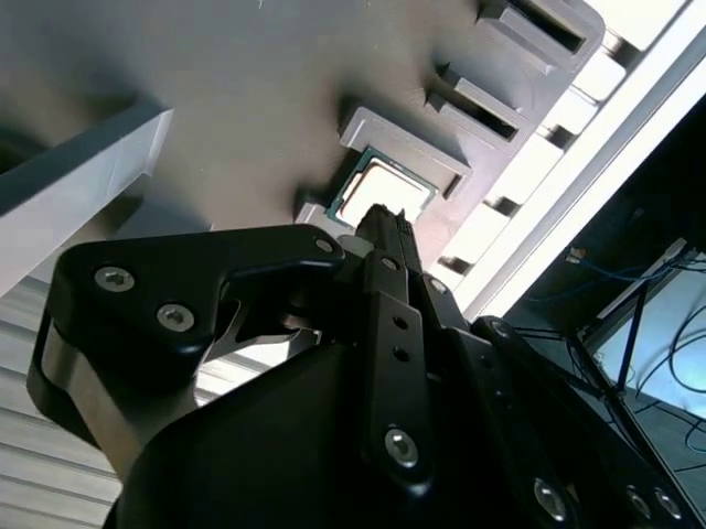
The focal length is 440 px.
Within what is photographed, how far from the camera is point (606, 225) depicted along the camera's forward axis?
1.202m

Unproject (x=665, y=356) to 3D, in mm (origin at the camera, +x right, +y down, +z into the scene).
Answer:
(912, 276, 1256)

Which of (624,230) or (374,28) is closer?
(374,28)

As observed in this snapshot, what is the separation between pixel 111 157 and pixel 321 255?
0.090m

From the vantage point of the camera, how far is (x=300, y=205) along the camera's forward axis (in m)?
0.202

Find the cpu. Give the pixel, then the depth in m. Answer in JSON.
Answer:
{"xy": [386, 189], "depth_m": 0.190}

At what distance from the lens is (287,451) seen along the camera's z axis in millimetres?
63

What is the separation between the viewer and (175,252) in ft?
0.289

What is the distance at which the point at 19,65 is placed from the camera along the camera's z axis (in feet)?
0.573

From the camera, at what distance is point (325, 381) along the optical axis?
0.079 metres

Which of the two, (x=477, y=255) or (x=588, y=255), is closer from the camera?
(x=477, y=255)

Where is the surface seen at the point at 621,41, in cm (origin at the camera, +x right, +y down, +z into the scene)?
(11.2, -9.2, 18.0)

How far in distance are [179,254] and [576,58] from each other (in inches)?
5.88

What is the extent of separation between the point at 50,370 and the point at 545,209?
21.3cm

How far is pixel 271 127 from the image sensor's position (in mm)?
189

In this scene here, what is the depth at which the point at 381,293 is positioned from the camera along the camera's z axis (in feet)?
0.334

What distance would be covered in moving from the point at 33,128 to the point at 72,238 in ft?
0.182

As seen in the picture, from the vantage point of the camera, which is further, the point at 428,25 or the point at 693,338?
the point at 693,338
